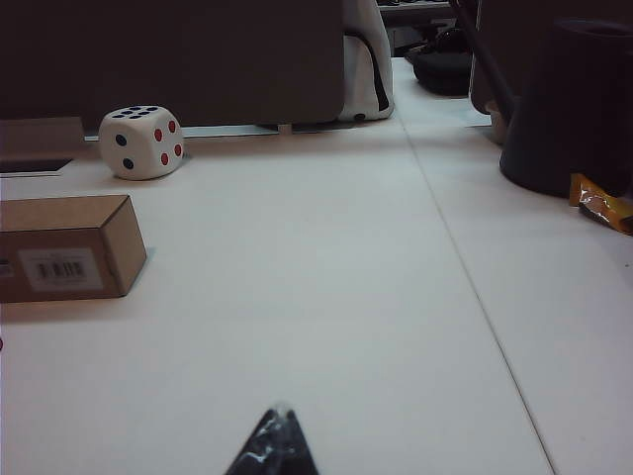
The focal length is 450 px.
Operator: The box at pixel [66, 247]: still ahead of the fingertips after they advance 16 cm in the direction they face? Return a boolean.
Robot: True
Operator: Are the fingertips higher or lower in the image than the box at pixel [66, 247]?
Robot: Lower
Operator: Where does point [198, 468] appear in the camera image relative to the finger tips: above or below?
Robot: Below
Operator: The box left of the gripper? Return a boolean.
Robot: True
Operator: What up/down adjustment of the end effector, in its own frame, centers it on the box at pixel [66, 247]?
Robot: Down: 11.2 cm
